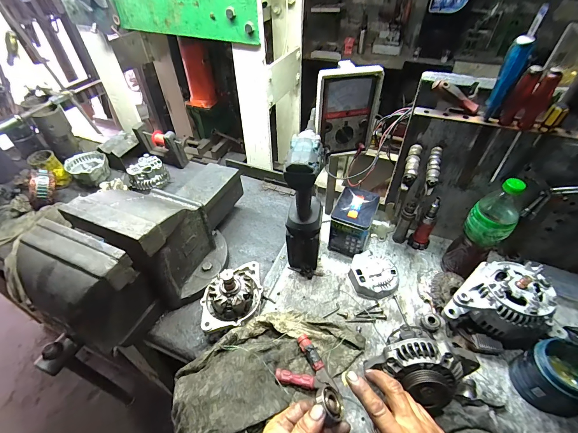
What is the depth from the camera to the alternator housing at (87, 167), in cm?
99.9
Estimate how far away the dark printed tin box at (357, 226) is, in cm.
72.6
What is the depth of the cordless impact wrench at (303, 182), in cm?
62.3
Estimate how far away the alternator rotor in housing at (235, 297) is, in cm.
60.9
